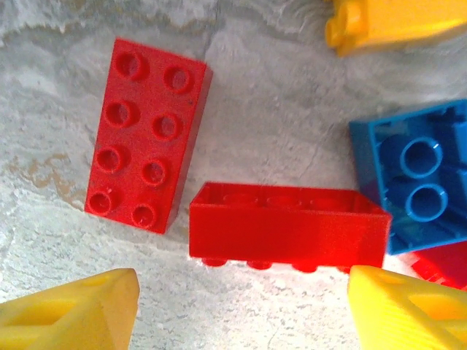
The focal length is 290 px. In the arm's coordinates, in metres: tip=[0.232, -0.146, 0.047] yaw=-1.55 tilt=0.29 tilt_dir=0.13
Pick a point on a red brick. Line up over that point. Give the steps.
Red brick: pixel (288, 232)
Spot straight below the gripper: (243, 242)
Error right in the picture ≈ 0.015 m
Error up in the picture ≈ 0.018 m
Picture right, in the arm's axes = (cos(yaw), sin(yaw)) = (cos(-1.55), sin(-1.55)) = (0.021, -1.000)
Picture up, in the arm's axes = (-sin(yaw), cos(yaw)) = (1.000, 0.021)
Move = error right · picture right + error up · picture up = 0.015 · (0.021, -1.000) + 0.018 · (1.000, 0.021) = (0.018, -0.015) m
Target = tip + move = (0.232, -0.146) + (0.018, -0.015) = (0.250, -0.161) m
Distance to move = √(0.018² + (-0.015)²) = 0.023 m
Lined up already (within 0.02 m)? 0.023 ≥ 0.02, so no
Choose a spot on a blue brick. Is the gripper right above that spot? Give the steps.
Blue brick: pixel (419, 182)
Spot straight below the gripper: (243, 242)
Error right in the picture ≈ 0.063 m
Error up in the picture ≈ 0.031 m
Picture right, in the arm's axes = (cos(yaw), sin(yaw)) = (cos(-1.55), sin(-1.55)) = (0.021, -1.000)
Picture up, in the arm's axes = (-sin(yaw), cos(yaw)) = (1.000, 0.021)
Move = error right · picture right + error up · picture up = 0.063 · (0.021, -1.000) + 0.031 · (1.000, 0.021) = (0.032, -0.062) m
Target = tip + move = (0.232, -0.146) + (0.032, -0.062) = (0.264, -0.208) m
Distance to move = √(0.032² + (-0.062)²) = 0.070 m
Lined up (within 0.02 m)? 0.070 ≥ 0.02, so no
